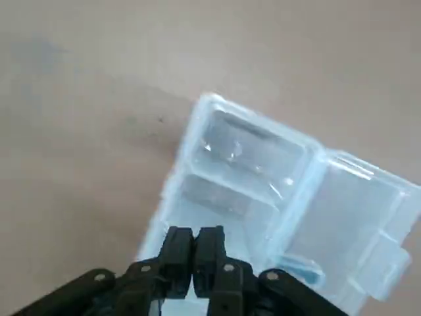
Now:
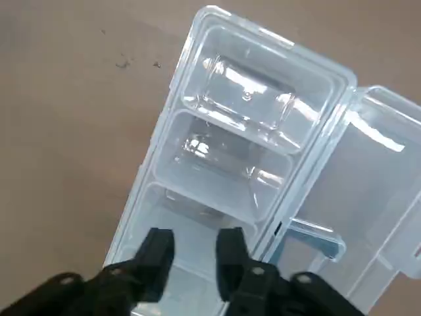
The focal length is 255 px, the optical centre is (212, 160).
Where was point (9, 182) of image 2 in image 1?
[25, 221]
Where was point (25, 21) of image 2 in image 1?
[49, 83]
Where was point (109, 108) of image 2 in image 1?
[120, 156]
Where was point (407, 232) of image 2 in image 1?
[374, 261]
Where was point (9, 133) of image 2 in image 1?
[28, 177]
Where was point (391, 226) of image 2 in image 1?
[361, 256]
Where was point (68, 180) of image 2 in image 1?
[80, 218]
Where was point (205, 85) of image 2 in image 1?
[204, 137]
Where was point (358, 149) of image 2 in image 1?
[334, 189]
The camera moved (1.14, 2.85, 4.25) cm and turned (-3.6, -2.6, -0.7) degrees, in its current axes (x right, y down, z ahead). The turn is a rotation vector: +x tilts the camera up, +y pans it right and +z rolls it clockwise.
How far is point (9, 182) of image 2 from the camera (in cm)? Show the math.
Same point in image 1: (25, 221)
Lens distortion: small
Corrected for the turn = (25, 221) rotated by (3.6, 2.6, 0.7) degrees = (44, 201)
Parallax in x = 44 - 9 = 35 px
Pixels from centre = 44 - 212 = -168 px
Depth = (focal length * move right - pixels from centre * move ahead) / parallax = (255 * 1.14 - (-168) * 4.25) / 35 = (290.7 - (-714)) / 35 = 1004.7 / 35 = 28.7 cm
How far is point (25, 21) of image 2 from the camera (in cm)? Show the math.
Same point in image 1: (49, 83)
Lens distortion: small
Corrected for the turn = (49, 83) rotated by (3.6, 2.6, 0.7) degrees = (63, 66)
Parallax in y = 66 - 21 = 45 px
Pixels from centre = 66 - 160 = -94 px
Depth = (focal length * move down - pixels from centre * move ahead) / parallax = (255 * 2.85 - (-94) * 4.25) / 45 = (726.75 - (-399.5)) / 45 = 1126.25 / 45 = 25.0 cm
